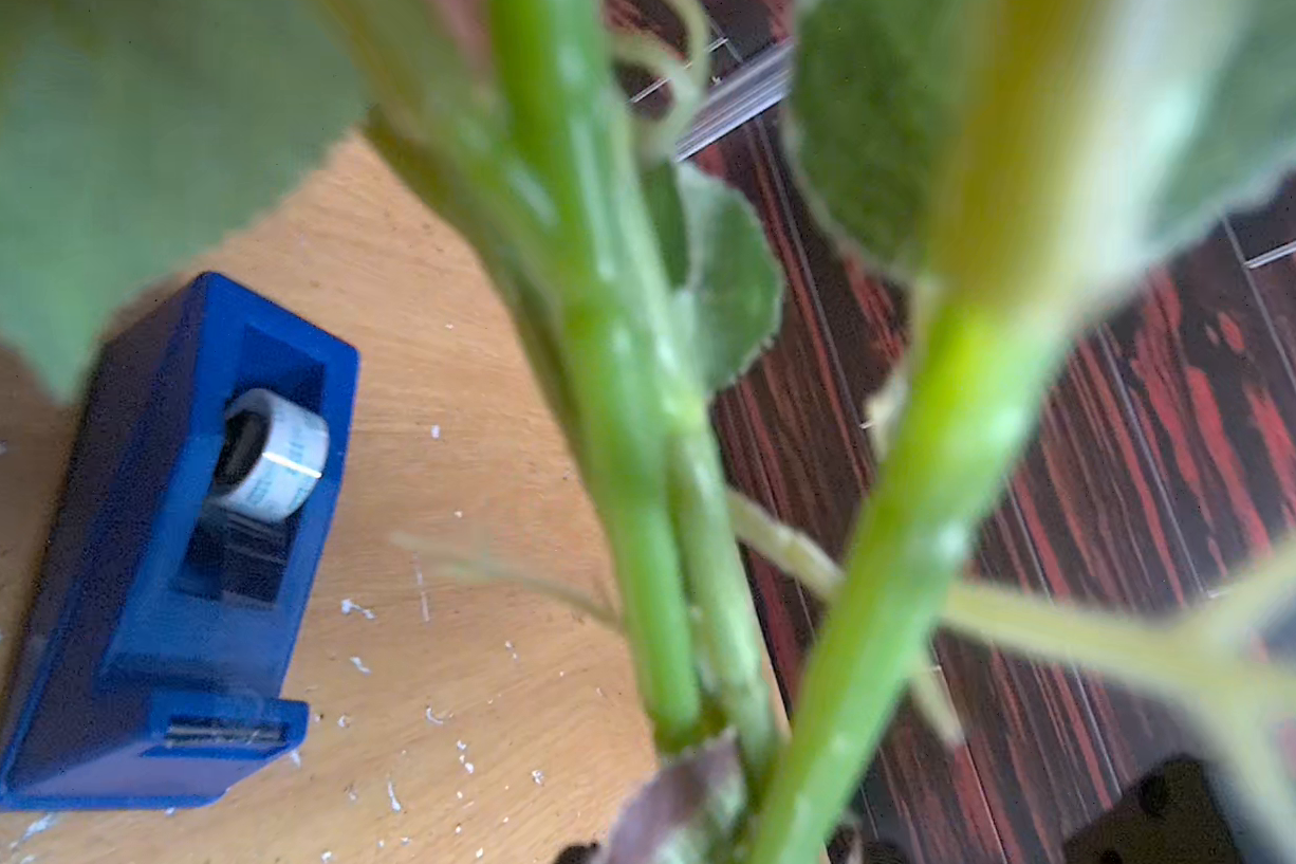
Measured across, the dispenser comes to 8.2 centimetres.
